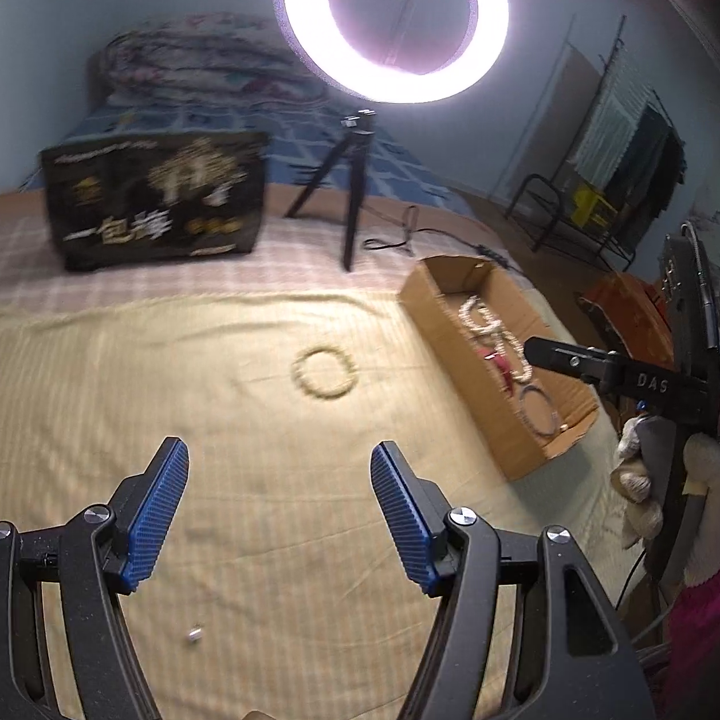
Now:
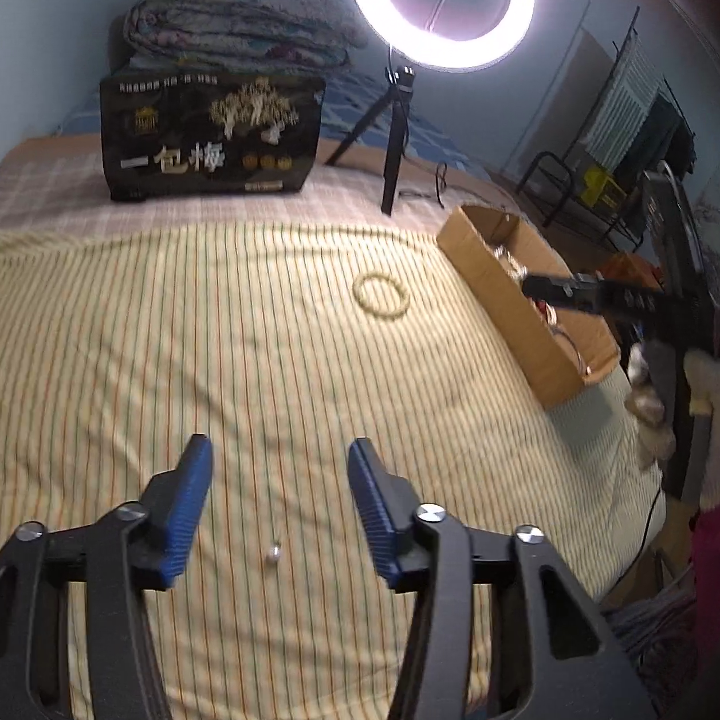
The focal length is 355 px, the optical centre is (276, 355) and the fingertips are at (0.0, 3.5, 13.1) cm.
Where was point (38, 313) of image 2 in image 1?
out of view
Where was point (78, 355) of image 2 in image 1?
[25, 438]
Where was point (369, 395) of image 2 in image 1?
[300, 484]
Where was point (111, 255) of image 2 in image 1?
[57, 335]
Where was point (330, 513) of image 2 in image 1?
[250, 600]
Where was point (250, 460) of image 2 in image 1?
[174, 549]
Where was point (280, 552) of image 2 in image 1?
[201, 632]
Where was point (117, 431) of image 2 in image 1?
[56, 514]
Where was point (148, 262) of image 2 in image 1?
[89, 343]
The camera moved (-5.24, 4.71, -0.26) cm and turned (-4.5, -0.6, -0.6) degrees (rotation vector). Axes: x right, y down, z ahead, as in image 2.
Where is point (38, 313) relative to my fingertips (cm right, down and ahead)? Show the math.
Match in image 1: out of view, so can't triangulate
Depth by eye ≈ 24.0 cm
Right of the camera ≈ -19.4 cm
Down from the camera ≈ -3.4 cm
From the fingertips = (right, down, depth) - fingertips = (-19.4, -3.4, 24.0) - (0.0, 3.5, 13.1) = (-19.4, -6.9, 10.9) cm
Would closing now pinch that exact spot? no
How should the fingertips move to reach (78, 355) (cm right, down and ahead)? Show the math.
Match in image 1: (25, 438)
Lens distortion: too large to triangulate
Depth by eye ≈ 23.2 cm
Right of the camera ≈ -14.6 cm
Down from the camera ≈ 0.1 cm
From the fingertips = (right, down, depth) - fingertips = (-14.6, 0.1, 23.2) - (0.0, 3.5, 13.1) = (-14.6, -3.4, 10.1) cm
Would closing now pinch that exact spot? no
